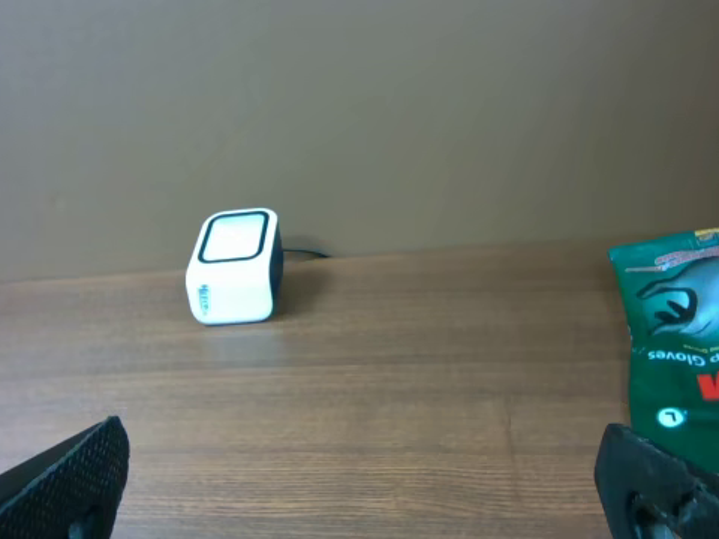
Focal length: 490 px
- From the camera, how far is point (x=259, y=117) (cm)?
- Roughly 57.3 cm from the viewpoint.
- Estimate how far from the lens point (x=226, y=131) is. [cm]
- Close to 58.3 cm.
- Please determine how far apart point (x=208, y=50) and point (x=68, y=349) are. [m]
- Around 0.359 m.
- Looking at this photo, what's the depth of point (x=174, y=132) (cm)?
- Somewhere near 58.8 cm.
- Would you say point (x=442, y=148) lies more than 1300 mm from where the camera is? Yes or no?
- no
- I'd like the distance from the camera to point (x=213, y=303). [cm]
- About 50.7 cm.
